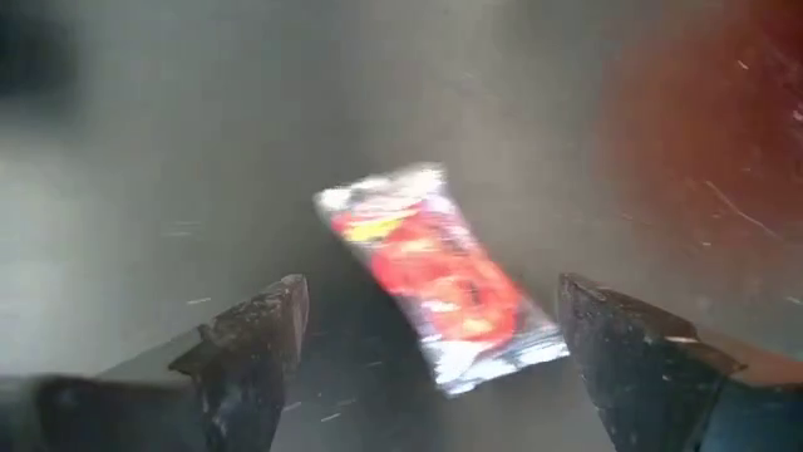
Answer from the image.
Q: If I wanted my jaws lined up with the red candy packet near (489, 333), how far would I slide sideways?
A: 1.8 centimeters right.
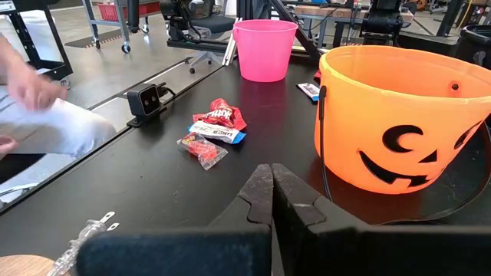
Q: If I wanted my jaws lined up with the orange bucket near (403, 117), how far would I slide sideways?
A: 12.9 centimeters right.
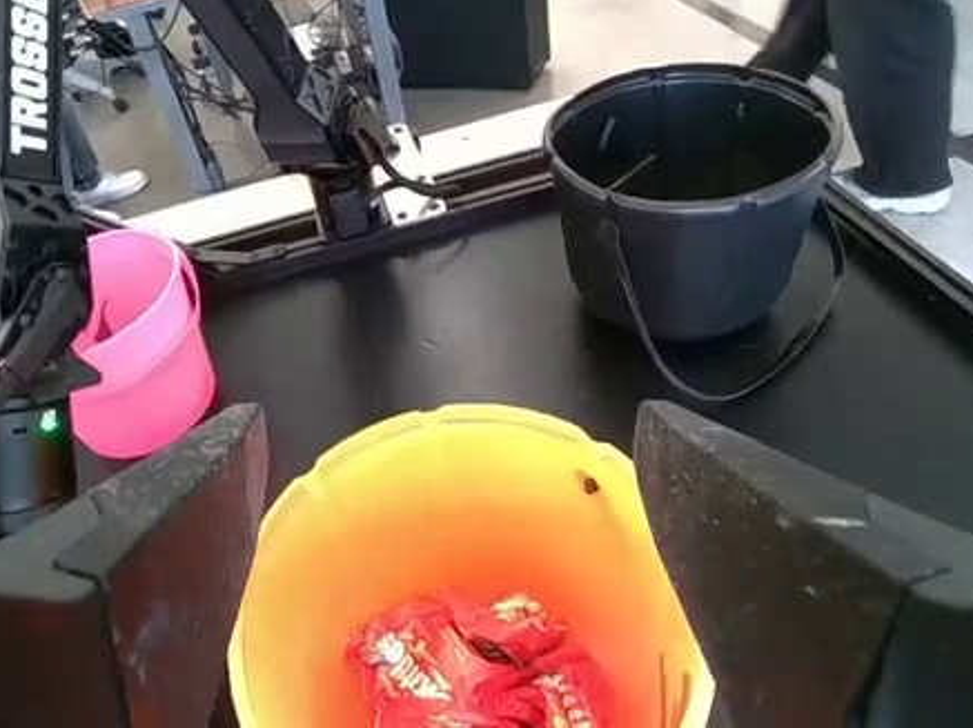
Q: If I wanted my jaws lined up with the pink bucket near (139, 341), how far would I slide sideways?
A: 16.6 centimeters left.
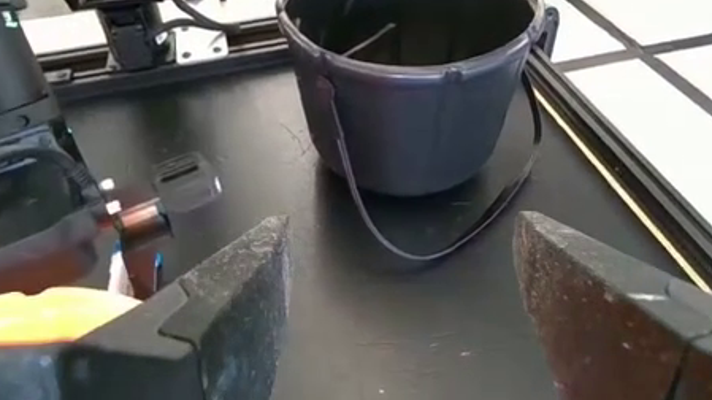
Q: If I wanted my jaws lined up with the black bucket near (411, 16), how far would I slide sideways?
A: 3.9 centimeters right.
